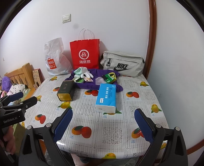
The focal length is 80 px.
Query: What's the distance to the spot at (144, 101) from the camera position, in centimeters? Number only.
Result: 40.8
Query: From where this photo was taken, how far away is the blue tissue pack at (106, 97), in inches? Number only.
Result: 13.9
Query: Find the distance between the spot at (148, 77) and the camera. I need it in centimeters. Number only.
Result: 75.0
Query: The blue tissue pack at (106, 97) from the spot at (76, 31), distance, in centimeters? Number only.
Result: 64.3
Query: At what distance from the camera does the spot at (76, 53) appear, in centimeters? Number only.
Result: 57.4
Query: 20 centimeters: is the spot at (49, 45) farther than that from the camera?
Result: Yes.
